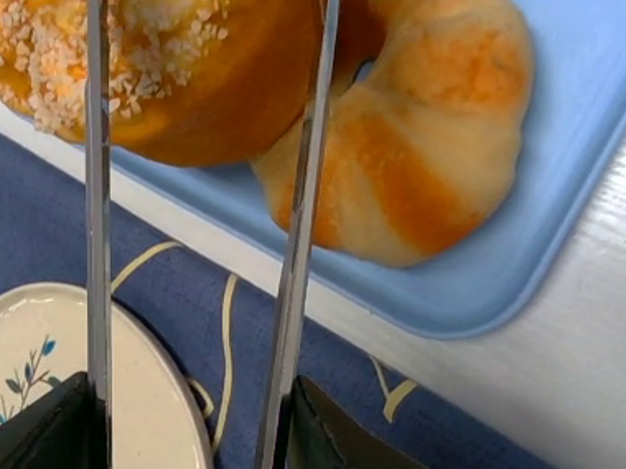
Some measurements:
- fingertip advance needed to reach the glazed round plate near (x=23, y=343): 14.4cm
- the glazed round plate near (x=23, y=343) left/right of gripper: left
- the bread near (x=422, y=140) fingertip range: 11.1cm
